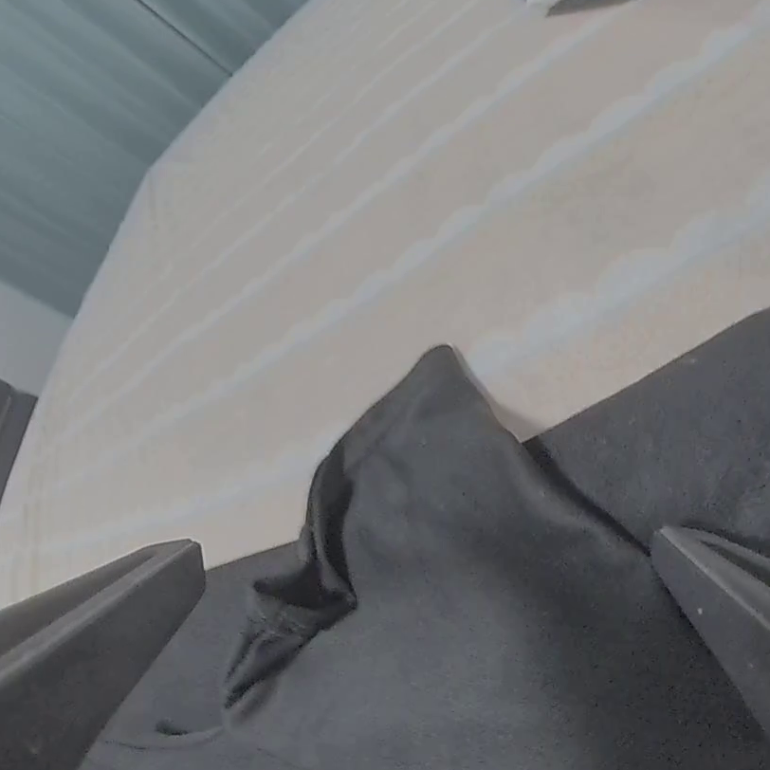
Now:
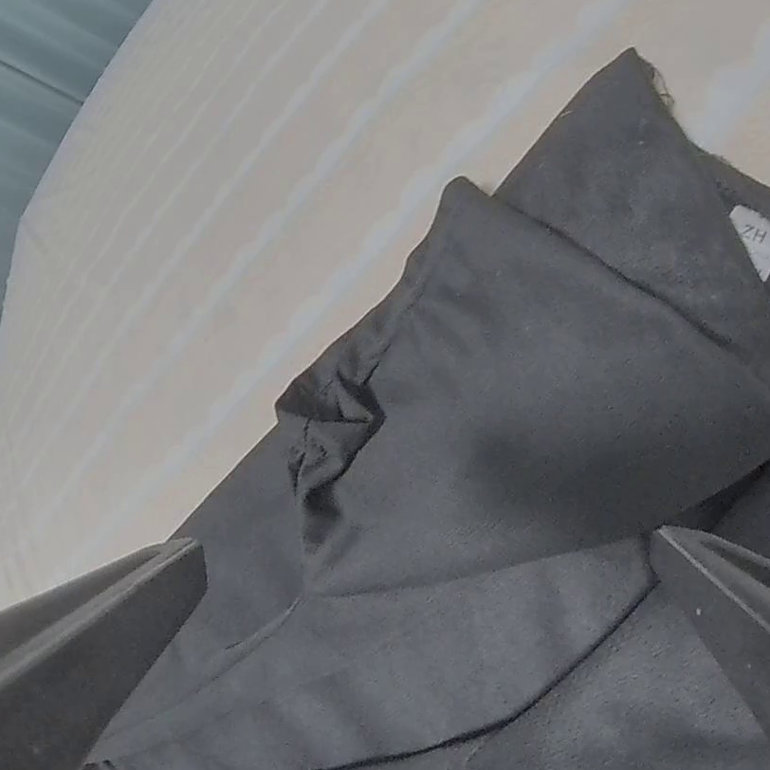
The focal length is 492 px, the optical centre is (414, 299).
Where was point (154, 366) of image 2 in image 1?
[190, 402]
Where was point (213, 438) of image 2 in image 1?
[213, 516]
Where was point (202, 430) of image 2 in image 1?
[206, 501]
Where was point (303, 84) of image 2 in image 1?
[412, 153]
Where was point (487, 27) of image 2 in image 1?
[632, 161]
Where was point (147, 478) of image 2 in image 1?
[151, 512]
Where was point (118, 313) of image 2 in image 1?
[181, 323]
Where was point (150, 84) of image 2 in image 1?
[284, 85]
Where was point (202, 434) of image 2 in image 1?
[205, 505]
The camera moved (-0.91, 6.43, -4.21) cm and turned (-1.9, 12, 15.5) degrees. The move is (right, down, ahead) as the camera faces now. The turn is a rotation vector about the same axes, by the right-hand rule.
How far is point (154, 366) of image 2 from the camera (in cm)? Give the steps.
Same point in image 1: (190, 402)
Lens distortion: too large to triangulate
Estimated depth: about 34.1 cm
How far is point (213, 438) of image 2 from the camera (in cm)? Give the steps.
Same point in image 1: (213, 516)
Lens distortion: too large to triangulate
Estimated depth: about 27.0 cm
